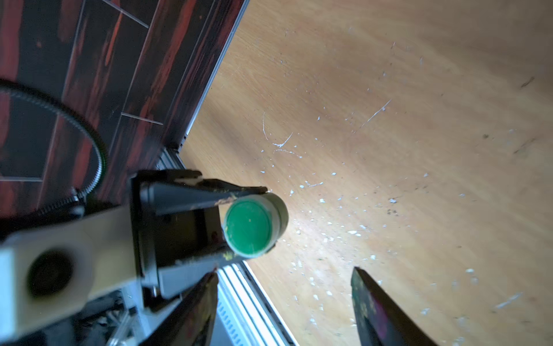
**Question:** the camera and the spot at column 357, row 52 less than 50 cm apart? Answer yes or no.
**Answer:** Yes

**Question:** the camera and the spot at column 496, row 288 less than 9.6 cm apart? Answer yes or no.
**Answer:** No

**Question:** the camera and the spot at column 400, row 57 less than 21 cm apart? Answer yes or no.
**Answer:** No

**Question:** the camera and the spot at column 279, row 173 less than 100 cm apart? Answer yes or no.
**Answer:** Yes

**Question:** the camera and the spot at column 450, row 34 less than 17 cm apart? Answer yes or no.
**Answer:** No

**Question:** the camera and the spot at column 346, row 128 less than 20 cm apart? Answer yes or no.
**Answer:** No

